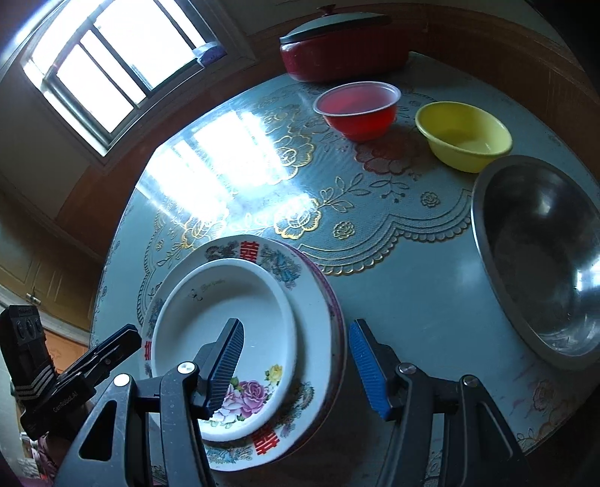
The distance from the camera to the spot at (172, 236) is 33.1 cm.
In this image, the depth of the spot at (366, 280) is roughly 18.8 cm.
In camera coordinates, the spot at (102, 200) has a depth of 143.4 cm.
In the comparison between the spot at (303, 272) and the spot at (136, 141), the closer to the camera is the spot at (303, 272).
The 3D distance between the spot at (102, 200) and the spot at (276, 360) comes to 217.1 cm.
The front-to-back separation from the spot at (276, 360) back to the spot at (201, 301) is 5.4 cm.
